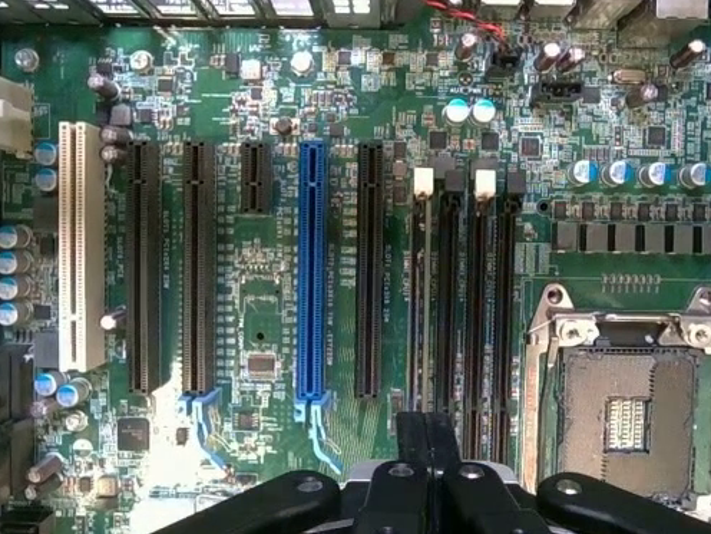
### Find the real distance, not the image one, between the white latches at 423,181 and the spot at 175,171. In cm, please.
It comes to 9 cm.

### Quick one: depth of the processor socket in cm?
20 cm from the camera.

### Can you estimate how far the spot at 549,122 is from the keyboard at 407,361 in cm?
I can't see the keyboard here.

